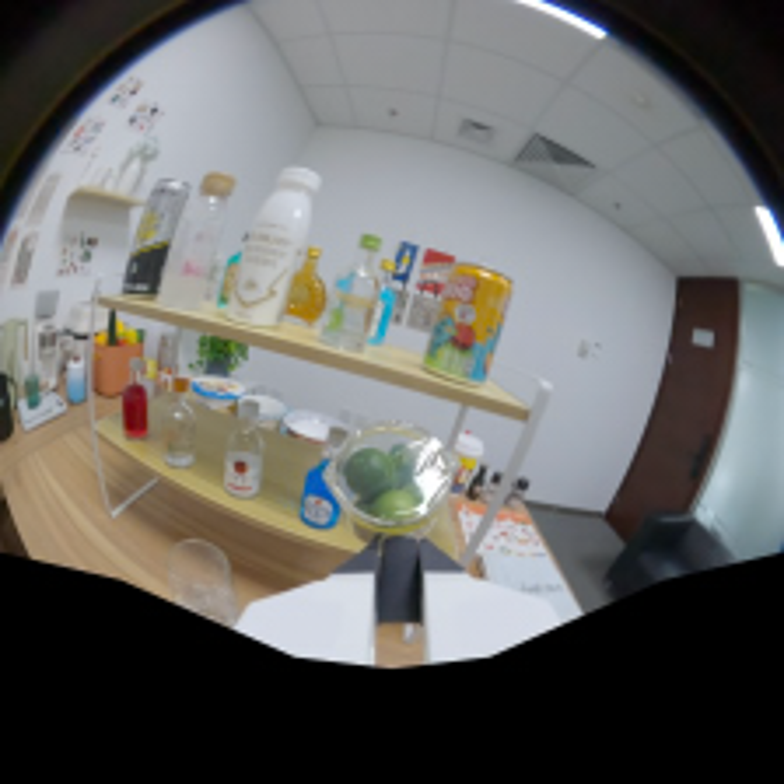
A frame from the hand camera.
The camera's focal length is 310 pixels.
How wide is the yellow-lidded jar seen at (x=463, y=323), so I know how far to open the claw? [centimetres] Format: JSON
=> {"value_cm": 4.9}
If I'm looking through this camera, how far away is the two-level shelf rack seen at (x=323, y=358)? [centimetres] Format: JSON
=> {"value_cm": 21.4}
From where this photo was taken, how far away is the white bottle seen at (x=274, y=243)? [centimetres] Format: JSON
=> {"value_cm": 21.1}
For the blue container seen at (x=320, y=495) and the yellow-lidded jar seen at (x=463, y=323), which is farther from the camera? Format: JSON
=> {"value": "blue container"}
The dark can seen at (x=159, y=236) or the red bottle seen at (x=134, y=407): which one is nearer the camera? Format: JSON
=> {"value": "dark can"}
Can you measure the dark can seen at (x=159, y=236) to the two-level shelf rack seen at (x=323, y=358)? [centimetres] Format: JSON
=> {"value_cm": 25.1}
